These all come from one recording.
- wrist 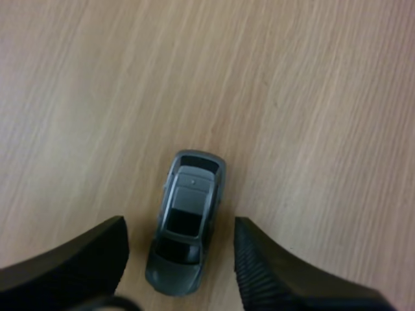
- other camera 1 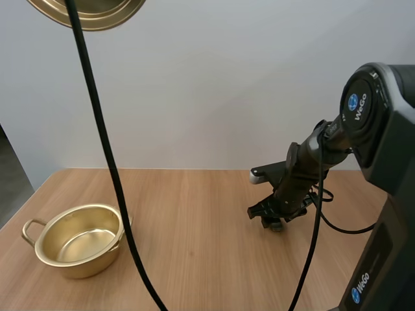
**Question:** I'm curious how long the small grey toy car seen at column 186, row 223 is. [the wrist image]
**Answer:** About 6.7 cm

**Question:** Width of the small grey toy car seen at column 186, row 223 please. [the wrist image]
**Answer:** About 2.5 cm

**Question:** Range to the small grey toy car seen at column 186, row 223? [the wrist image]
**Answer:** About 10.9 cm

